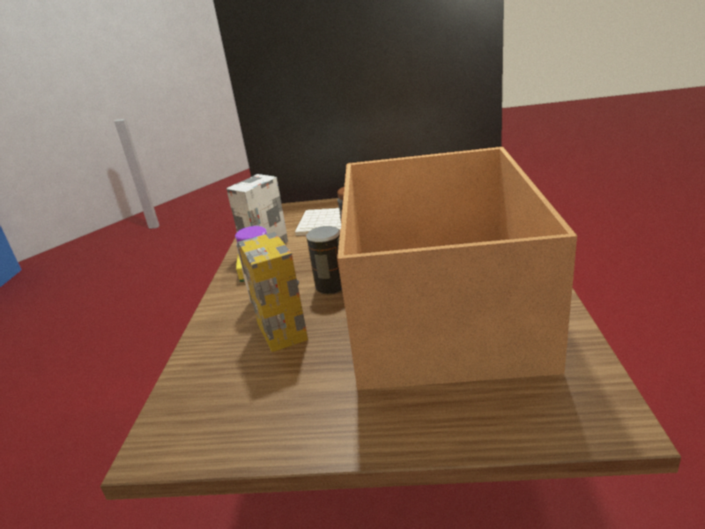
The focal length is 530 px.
Q: Where along the depth axis is the can seen at (325, 258), counting from the camera? Tell me briefly.
A: Close to 98.7 centimetres.
Q: Say the depth of pixel (329, 209). Tell me briefly.
A: 138.7 centimetres.
Q: Please estimate how far the box seen at (258, 205) lies from the can seen at (325, 258). Answer in a sentence.
A: It comes to 26.9 centimetres.
Q: camera to the box seen at (258, 205) distance pls
Answer in a sentence.
A: That's 117.0 centimetres.
Q: How far do you reckon pixel (259, 126) is from pixel (317, 223)? Answer in a sentence.
A: I'd say 39.1 centimetres.
Q: Please tell me the depth of pixel (540, 469) as seen from the camera. Answer in a sentence.
A: The camera is 63.3 centimetres from pixel (540, 469).
Q: How far away does pixel (259, 126) sit from the point where this was shot? Tell me briefly.
A: About 149.7 centimetres from the camera.
